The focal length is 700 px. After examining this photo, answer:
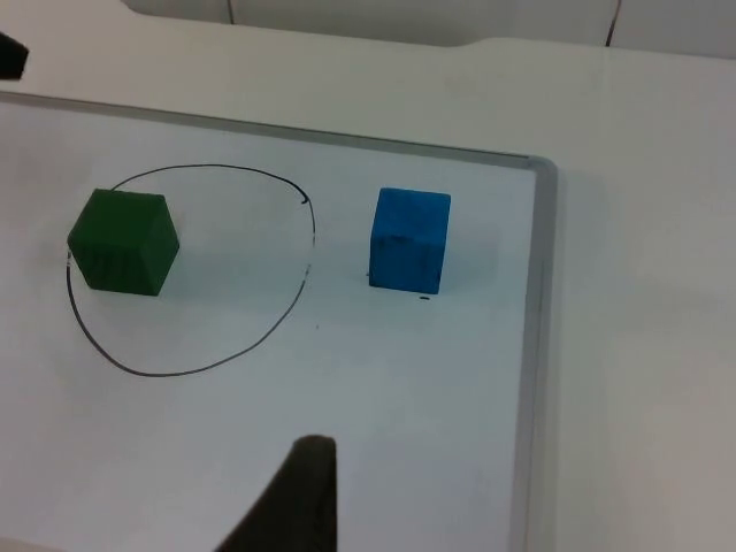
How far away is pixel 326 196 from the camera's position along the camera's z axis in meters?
0.549

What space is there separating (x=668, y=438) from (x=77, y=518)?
337 mm

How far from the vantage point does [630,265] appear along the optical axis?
0.506m

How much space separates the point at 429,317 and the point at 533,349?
0.230ft

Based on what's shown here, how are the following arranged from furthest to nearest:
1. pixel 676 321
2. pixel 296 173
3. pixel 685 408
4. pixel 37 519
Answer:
pixel 296 173 → pixel 676 321 → pixel 685 408 → pixel 37 519

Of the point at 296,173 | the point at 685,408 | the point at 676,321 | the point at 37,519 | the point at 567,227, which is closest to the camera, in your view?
the point at 37,519

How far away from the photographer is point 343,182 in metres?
0.560

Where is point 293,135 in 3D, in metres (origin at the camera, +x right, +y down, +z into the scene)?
(-0.062, -0.138, 0.600)

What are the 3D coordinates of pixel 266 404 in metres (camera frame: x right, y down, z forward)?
(-0.061, 0.066, 0.427)

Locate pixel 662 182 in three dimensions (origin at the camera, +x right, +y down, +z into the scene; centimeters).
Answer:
(23.7, -9.1, 56.5)

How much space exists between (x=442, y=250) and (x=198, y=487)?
8.04 inches

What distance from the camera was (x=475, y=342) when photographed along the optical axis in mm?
457

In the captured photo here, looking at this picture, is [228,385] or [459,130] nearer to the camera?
[228,385]

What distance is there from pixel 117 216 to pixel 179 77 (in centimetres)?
25.7

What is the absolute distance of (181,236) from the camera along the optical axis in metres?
0.521

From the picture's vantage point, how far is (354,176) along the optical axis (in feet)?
1.851

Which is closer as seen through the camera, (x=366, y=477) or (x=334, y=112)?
(x=366, y=477)

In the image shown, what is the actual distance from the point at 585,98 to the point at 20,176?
489mm

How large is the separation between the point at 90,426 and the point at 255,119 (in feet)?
1.044

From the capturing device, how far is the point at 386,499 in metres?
0.386

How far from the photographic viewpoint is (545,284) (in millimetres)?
491

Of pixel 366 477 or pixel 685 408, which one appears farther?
pixel 685 408

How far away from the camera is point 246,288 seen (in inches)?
19.22
